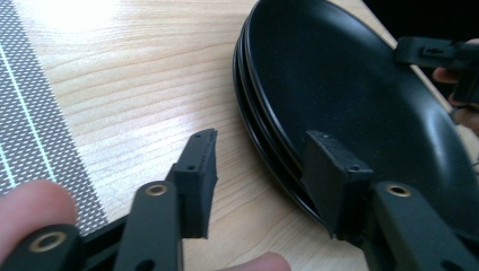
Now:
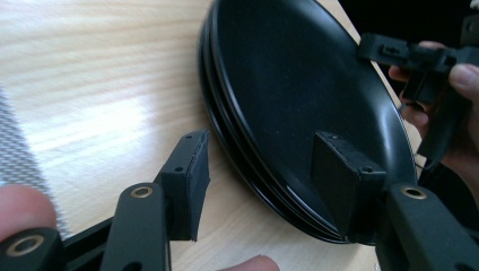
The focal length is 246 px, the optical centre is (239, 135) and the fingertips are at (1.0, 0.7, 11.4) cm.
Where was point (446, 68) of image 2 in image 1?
out of view
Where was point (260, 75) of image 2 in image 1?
[295, 88]
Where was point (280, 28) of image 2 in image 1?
[311, 42]
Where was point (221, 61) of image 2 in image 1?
[256, 74]
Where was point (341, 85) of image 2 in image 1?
[380, 93]
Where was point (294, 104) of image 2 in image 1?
[331, 113]
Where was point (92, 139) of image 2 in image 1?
[137, 158]
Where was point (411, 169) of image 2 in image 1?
[470, 178]
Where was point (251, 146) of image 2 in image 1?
[291, 156]
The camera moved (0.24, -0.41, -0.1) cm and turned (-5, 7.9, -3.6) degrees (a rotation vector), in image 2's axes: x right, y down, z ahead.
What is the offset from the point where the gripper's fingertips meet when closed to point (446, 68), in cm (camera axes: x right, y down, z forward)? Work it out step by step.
Same point in image 1: out of view, so can't triangulate
Depth: about 21.8 cm
Right of the camera: about 18.6 cm
Down from the camera: about -6.0 cm
From the fingertips = (right, down, depth) - fingertips = (18.6, -6.0, 21.8) - (1.0, 0.7, 11.4) = (17.6, -6.7, 10.4) cm
Between the fingers? no
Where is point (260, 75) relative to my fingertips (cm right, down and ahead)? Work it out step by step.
Same point in image 1: (295, 88)
Lens distortion: small
Corrected for the turn = (295, 88) rotated by (5, -7.9, 3.6) degrees = (264, 69)
Parallax in y = 69 - 75 = -6 px, too small to triangulate
Depth: about 18.4 cm
Right of the camera = (x - centre x) * depth / focal length = (260 - 239) * 18.4 / 246 = 1.6 cm
Down from the camera = (y - centre y) * depth / focal length = (75 - 135) * 18.4 / 246 = -4.5 cm
From the fingertips = (right, down, depth) - fingertips = (1.6, -4.5, 18.4) - (1.0, 0.7, 11.4) = (0.6, -5.2, 7.0) cm
Between the fingers? no
